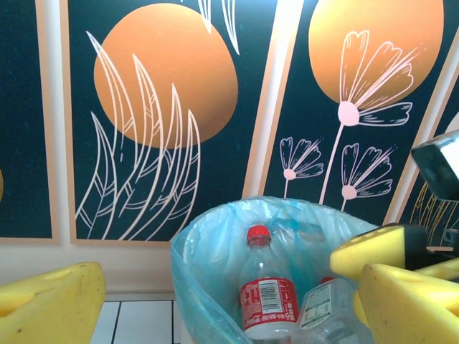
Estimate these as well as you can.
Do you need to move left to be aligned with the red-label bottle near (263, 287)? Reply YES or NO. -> NO
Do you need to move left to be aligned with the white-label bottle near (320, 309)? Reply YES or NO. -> NO
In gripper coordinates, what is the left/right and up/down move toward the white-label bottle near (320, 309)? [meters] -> 0.089 meters right / 0.169 meters down
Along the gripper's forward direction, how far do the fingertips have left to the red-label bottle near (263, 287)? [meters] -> about 0.148 meters
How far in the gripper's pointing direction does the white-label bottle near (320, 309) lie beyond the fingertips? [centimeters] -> about 12.0 centimeters
